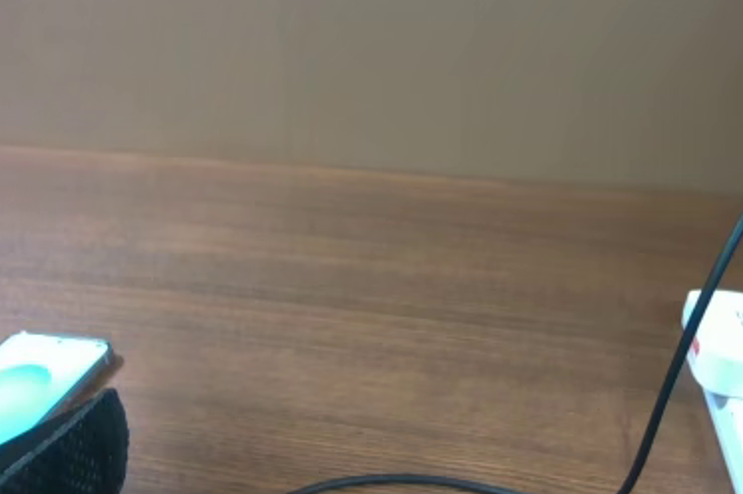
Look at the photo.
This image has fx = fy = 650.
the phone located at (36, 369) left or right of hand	Left.
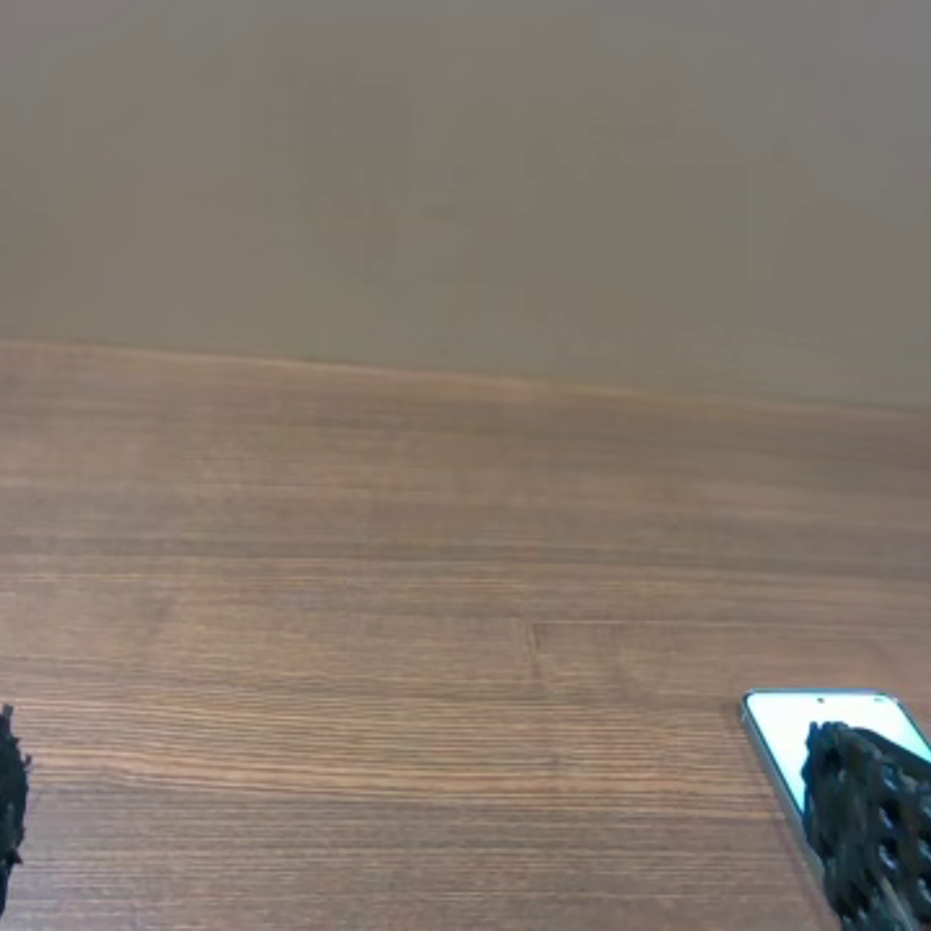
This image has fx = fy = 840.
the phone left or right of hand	Right.
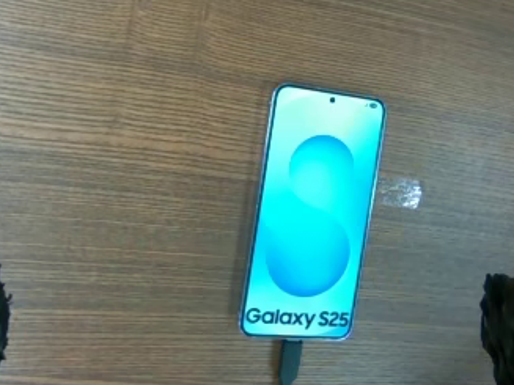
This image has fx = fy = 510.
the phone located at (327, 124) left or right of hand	Right.
